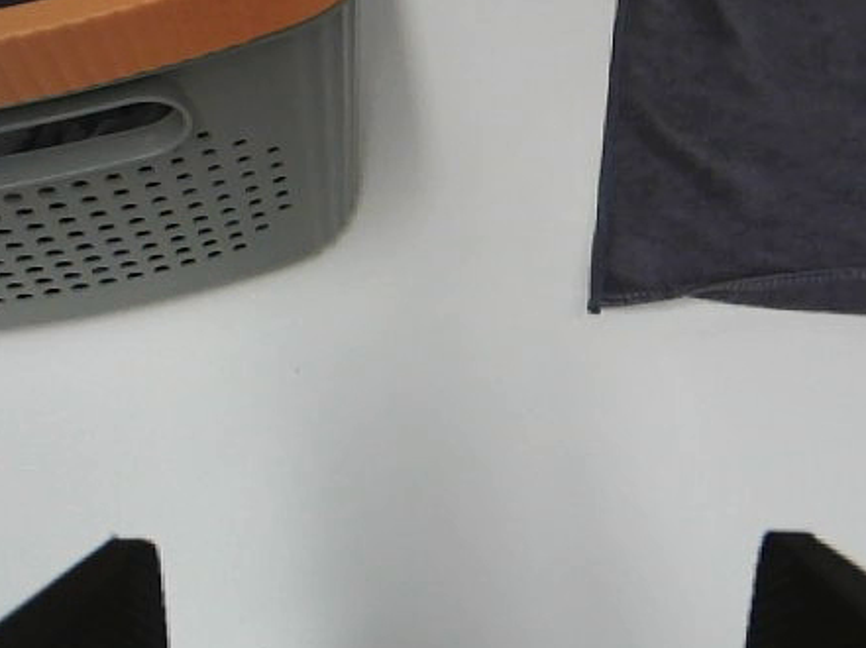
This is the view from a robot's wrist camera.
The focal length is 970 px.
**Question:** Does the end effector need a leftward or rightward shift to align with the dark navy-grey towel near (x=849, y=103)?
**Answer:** right

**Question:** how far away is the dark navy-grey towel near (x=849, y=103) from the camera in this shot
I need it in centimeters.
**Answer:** 47.4

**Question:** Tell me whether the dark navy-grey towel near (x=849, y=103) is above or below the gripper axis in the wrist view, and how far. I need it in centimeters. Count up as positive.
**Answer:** 1.6

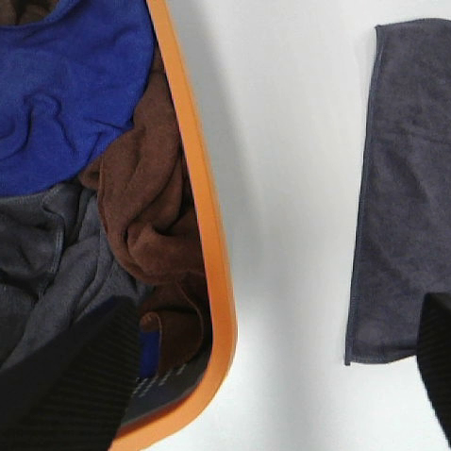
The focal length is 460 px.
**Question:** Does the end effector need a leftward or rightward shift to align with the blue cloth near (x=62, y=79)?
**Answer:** left

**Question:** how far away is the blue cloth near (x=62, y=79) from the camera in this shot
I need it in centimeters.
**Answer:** 38.5

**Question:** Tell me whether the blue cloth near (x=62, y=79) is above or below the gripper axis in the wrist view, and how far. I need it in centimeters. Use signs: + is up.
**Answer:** 3.3

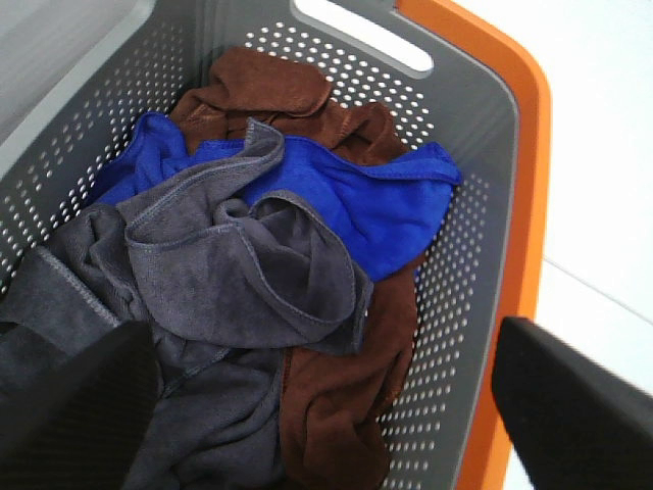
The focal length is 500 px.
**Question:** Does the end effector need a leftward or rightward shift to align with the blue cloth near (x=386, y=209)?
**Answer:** right

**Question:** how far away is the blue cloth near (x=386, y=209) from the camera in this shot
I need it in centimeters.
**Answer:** 39.8

